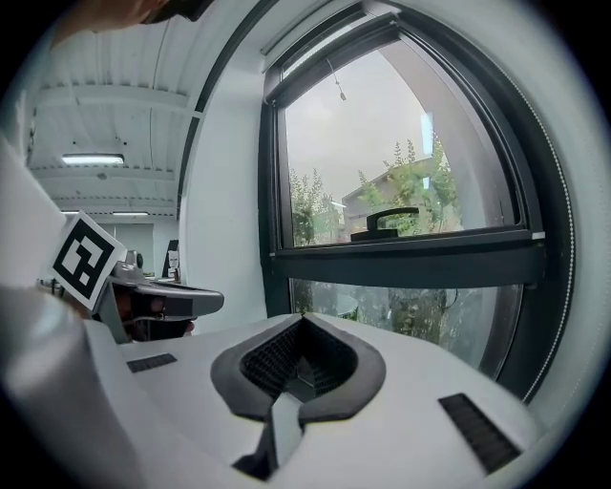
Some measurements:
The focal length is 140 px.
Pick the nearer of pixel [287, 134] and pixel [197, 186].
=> pixel [197, 186]
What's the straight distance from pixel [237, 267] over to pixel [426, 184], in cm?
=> 58.5 cm
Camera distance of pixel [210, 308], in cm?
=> 12.0 cm
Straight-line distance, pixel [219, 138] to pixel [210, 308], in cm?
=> 59.8 cm
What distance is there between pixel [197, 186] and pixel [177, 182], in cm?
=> 342.4 cm
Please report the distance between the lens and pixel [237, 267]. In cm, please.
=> 45.7 cm
